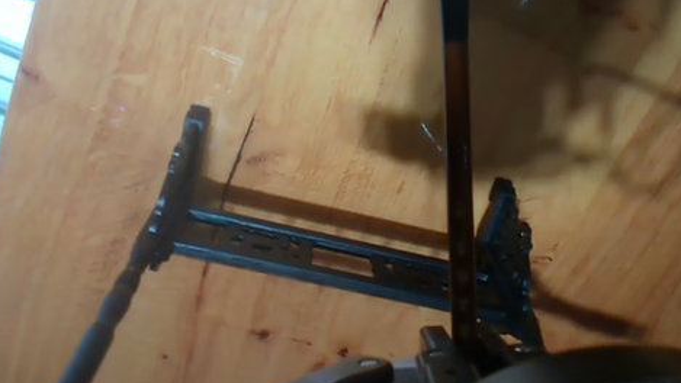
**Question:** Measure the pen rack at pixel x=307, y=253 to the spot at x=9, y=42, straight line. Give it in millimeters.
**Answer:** I get 263 mm.

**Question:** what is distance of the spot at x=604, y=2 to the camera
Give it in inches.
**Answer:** 18.4 in from the camera.

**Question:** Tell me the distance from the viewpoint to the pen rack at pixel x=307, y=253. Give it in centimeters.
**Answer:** The pen rack at pixel x=307, y=253 sits about 43.1 cm away.

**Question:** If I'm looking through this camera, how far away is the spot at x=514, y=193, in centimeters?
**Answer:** Looks like 50.5 cm.

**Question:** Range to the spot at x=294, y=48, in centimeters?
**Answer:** 47.5 cm or so.

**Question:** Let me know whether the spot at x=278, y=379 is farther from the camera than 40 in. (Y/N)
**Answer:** N

